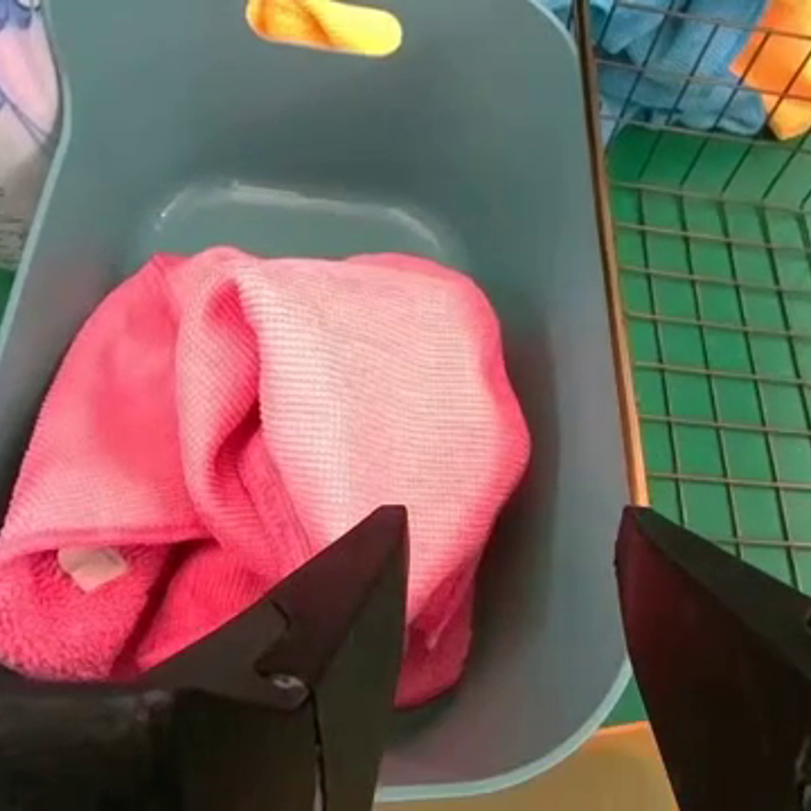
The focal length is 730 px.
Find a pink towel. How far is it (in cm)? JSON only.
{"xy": [280, 395], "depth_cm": 19.0}
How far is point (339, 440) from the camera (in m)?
0.191
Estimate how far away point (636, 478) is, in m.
0.185
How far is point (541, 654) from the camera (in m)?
0.209
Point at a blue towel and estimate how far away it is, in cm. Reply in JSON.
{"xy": [661, 46], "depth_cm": 35.8}
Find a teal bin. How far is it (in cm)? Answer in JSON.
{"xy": [280, 149], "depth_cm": 33.8}
